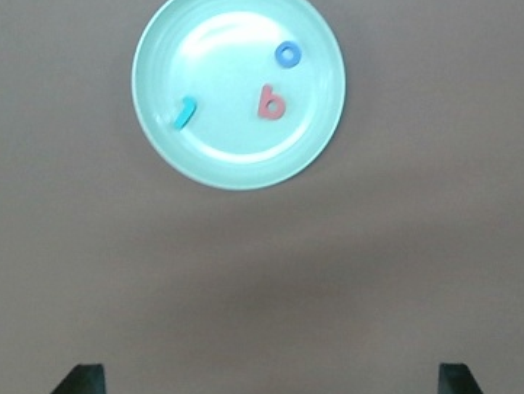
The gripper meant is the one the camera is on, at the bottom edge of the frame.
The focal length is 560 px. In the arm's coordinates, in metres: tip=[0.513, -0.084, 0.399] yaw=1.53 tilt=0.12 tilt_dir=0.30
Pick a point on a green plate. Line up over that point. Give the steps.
Green plate: at (238, 80)
Where the gripper would land: (282, 148)
Error right in the picture ≈ -0.041 m
Error up in the picture ≈ 0.065 m
Picture right, in the arm's axes = (cos(yaw), sin(yaw)) = (cos(1.53), sin(1.53)) = (0.041, 0.999)
Picture up, in the arm's axes = (-sin(yaw), cos(yaw)) = (-0.999, 0.041)
Move = error right · picture right + error up · picture up = -0.041 · (0.041, 0.999) + 0.065 · (-0.999, 0.041) = (-0.067, -0.038) m
Target = tip + move = (0.513, -0.084) + (-0.067, -0.038) = (0.446, -0.122) m
Length of the move = √((-0.067)² + (-0.038)²) = 0.077 m
Lined up to begin with (within 0.02 m)? 0.077 ≥ 0.02, so no
